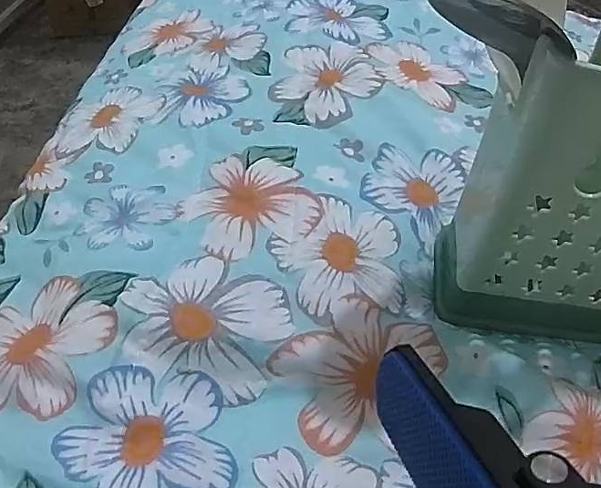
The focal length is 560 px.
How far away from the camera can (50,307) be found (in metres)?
0.22

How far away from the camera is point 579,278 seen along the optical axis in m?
0.23

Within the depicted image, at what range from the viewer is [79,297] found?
0.22m

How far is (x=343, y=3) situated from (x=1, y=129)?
945 millimetres

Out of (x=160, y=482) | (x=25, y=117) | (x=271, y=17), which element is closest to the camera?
(x=160, y=482)

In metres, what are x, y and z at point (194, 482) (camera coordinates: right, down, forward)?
(-0.034, 0.086, 0.186)

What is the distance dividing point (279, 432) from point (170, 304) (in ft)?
0.22

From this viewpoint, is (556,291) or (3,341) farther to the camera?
(556,291)

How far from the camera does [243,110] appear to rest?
319 millimetres

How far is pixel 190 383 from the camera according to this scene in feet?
0.70

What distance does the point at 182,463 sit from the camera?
7.46 inches

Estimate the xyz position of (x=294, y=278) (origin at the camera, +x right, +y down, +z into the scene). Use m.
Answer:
(-0.003, 0.014, 0.236)

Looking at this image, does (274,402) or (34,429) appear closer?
(34,429)

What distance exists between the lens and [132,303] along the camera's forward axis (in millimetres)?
219

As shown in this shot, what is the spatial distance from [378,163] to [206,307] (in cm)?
12.7

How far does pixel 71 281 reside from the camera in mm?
226

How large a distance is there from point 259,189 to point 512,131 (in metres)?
0.13

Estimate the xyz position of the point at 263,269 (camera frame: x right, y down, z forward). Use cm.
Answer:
(-1.6, 1.1, 23.9)

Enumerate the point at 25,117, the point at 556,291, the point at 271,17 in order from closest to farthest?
the point at 556,291 → the point at 271,17 → the point at 25,117

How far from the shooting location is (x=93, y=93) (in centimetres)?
34.7

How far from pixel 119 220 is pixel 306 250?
0.311ft

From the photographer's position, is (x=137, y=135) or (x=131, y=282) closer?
(x=131, y=282)

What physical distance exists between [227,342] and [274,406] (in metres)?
0.03
